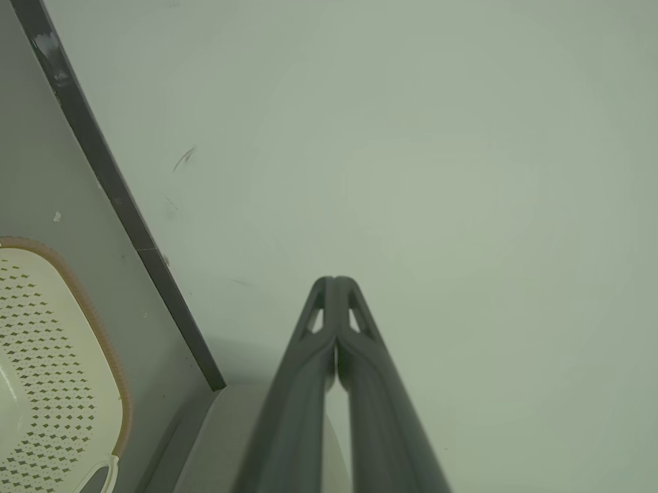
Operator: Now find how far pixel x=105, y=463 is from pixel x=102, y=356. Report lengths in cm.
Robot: I get 12.1 cm.
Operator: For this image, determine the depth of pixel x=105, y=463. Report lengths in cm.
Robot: It's about 39.6 cm away.
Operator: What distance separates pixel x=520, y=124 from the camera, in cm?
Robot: Around 44.8 cm.
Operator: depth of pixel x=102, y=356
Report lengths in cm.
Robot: 40.6 cm.
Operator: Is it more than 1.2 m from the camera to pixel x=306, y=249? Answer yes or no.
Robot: no
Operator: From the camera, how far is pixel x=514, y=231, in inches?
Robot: It's about 21.0 in away.
